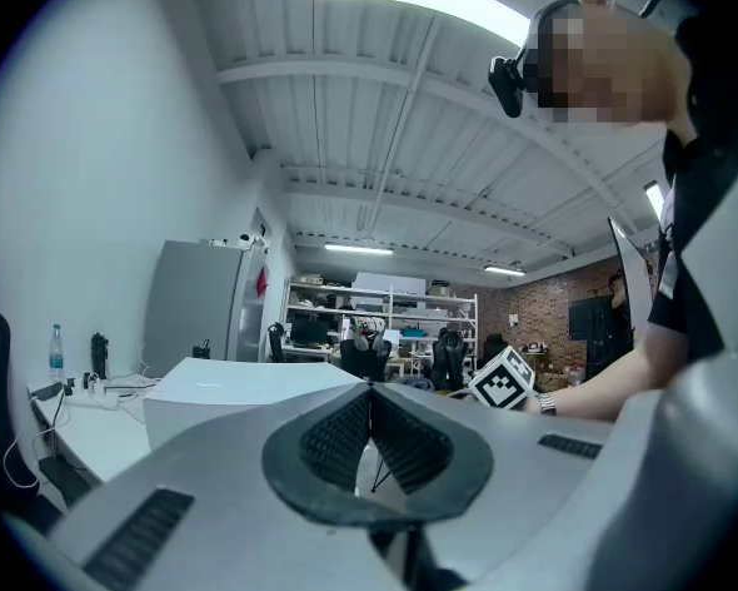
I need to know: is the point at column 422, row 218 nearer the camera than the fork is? No fork in view, so I can't say.
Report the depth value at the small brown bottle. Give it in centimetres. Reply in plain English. I can't tell, because I don't see any small brown bottle.
